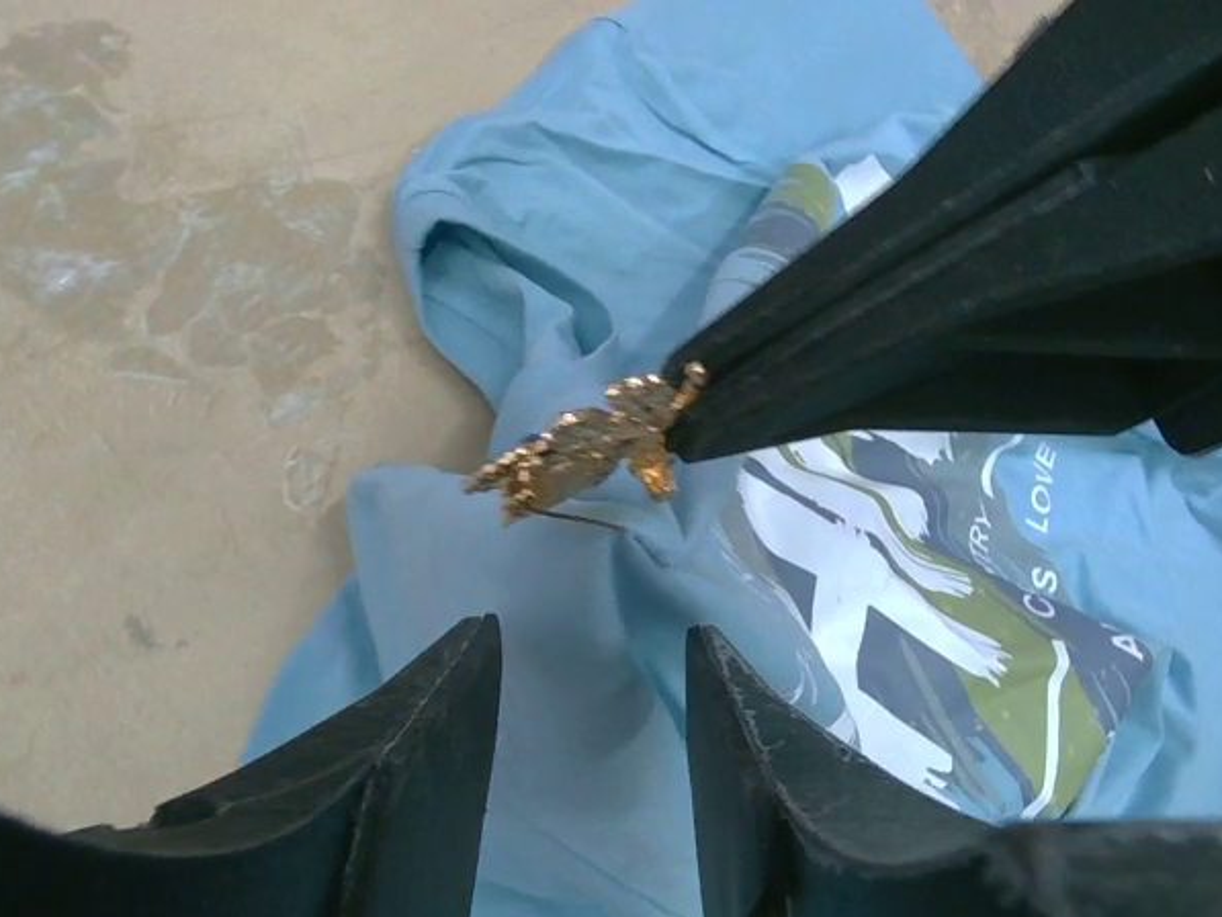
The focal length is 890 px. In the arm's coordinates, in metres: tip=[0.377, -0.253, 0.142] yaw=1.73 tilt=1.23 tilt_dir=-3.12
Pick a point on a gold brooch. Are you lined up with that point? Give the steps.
Gold brooch: pixel (561, 461)
Going straight down, the gripper lands at: (450, 723)
Gap right in the picture ≈ -0.018 m (measured in the arm's xy plane; from this camera angle, the point appears right of the landing spot)
Gap up in the picture ≈ 0.015 m
Picture right, in the arm's axes = (cos(yaw), sin(yaw)) = (cos(1.73), sin(1.73)) = (-0.159, 0.987)
Picture up, in the arm's axes = (-sin(yaw), cos(yaw)) = (-0.987, -0.159)
Move = gap right · picture right + gap up · picture up = -0.018 · (-0.159, 0.987) + 0.015 · (-0.987, -0.159) = (-0.012, -0.020) m
Target = tip + move = (0.377, -0.253) + (-0.012, -0.020) = (0.365, -0.273) m
Distance to move = √((-0.012)² + (-0.020)²) = 0.023 m
Lined up (within 0.02 m)? 0.023 ≥ 0.02, so no
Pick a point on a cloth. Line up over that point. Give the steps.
Cloth: pixel (578, 195)
Going straight down, the gripper lands at: (450, 723)
Gap right in the picture ≈ 0.031 m
Gap up in the picture ≈ 0.192 m
Picture right, in the arm's axes = (cos(yaw), sin(yaw)) = (cos(1.73), sin(1.73)) = (-0.159, 0.987)
Picture up, in the arm's axes = (-sin(yaw), cos(yaw)) = (-0.987, -0.159)
Move = gap right · picture right + gap up · picture up = 0.031 · (-0.159, 0.987) + 0.192 · (-0.987, -0.159) = (-0.194, 0.000) m
Target = tip + move = (0.377, -0.253) + (-0.194, 0.000) = (0.183, -0.253) m
Distance to move = √((-0.194)² + 0.000²) = 0.194 m
Lined up before moving (within 0.02 m)? 0.194 ≥ 0.02, so no
